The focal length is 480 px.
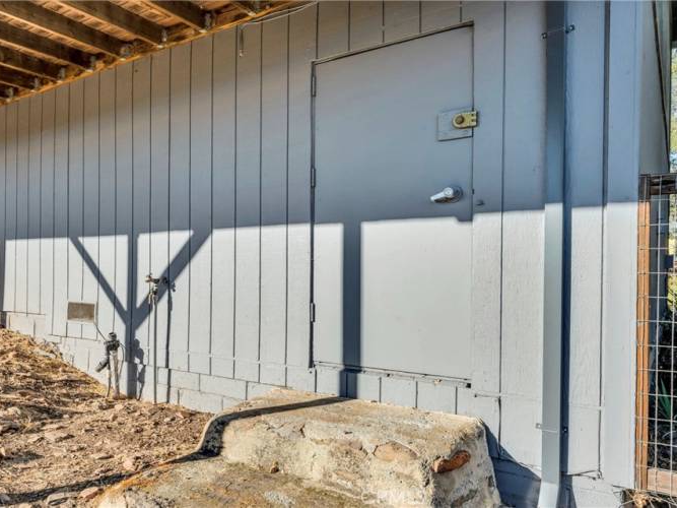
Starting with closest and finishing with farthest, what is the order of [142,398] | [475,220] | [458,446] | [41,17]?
1. [458,446]
2. [475,220]
3. [41,17]
4. [142,398]

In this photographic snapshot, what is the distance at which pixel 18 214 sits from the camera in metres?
4.94

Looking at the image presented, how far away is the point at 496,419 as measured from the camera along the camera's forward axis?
243 cm

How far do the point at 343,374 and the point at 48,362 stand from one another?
3.08 m

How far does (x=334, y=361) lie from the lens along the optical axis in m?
2.94

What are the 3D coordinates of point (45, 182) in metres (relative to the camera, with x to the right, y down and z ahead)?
(-2.88, -0.70, 4.65)

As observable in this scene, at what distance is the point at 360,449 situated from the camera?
2.12 meters

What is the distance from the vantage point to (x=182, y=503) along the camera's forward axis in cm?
190

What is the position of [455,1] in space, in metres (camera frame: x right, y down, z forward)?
(0.61, -1.33, 2.58)

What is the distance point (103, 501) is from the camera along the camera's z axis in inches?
78.9

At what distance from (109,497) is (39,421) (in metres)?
1.59

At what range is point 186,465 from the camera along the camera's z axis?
2264mm

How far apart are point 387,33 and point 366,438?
7.15ft

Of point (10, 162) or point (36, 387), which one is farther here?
point (10, 162)

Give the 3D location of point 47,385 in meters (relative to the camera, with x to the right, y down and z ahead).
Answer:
(-2.38, 1.07, 3.87)

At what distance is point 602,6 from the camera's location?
223cm

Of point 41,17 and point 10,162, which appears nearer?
point 41,17

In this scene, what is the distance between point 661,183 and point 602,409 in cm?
102

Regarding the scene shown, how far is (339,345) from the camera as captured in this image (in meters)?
2.92

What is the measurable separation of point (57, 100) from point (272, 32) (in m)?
2.64

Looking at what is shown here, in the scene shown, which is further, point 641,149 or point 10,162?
point 10,162

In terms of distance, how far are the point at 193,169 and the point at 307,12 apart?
1.36 meters

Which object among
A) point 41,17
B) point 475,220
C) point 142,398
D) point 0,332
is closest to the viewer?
point 475,220
